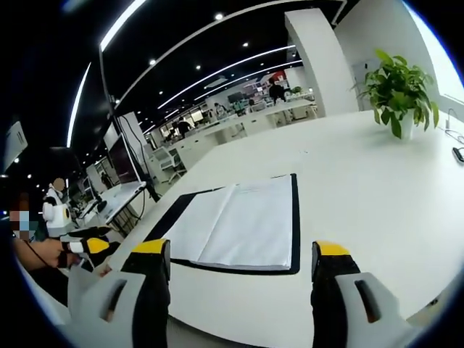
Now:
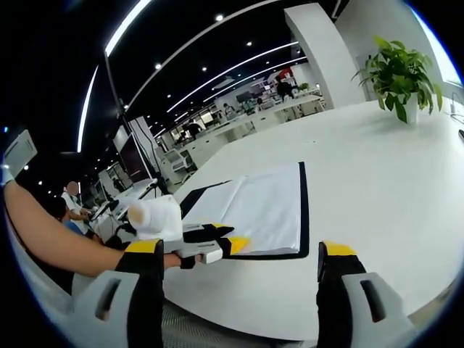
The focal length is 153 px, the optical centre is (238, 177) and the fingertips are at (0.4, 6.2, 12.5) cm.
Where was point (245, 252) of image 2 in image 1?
[237, 266]
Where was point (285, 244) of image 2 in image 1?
[277, 260]
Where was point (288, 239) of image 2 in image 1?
[279, 255]
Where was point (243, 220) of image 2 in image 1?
[235, 232]
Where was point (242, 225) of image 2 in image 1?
[233, 238]
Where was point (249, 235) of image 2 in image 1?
[240, 249]
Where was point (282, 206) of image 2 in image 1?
[273, 220]
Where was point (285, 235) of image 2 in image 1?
[276, 251]
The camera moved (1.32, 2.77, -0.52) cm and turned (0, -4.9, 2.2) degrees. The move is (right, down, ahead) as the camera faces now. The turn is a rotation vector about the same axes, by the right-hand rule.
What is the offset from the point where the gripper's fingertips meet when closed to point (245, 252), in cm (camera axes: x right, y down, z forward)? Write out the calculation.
In image 1: (237, 266)
Lens distortion: too large to triangulate
Estimated depth ≈ 24.6 cm
Right of the camera ≈ 1.2 cm
Down from the camera ≈ 13.2 cm
Offset = (right, down, depth) - fingertips = (1.2, 13.2, 24.6) - (0.4, 6.2, 12.5) = (0.8, 7.0, 12.1) cm
Would closing now pinch that exact spot? no
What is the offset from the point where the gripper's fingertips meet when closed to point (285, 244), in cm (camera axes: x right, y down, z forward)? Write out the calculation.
In image 1: (277, 260)
Lens distortion: too large to triangulate
Estimated depth ≈ 21.7 cm
Right of the camera ≈ 7.4 cm
Down from the camera ≈ 10.5 cm
Offset = (right, down, depth) - fingertips = (7.4, 10.5, 21.7) - (0.4, 6.2, 12.5) = (7.0, 4.3, 9.2) cm
Would closing now pinch that exact spot? no
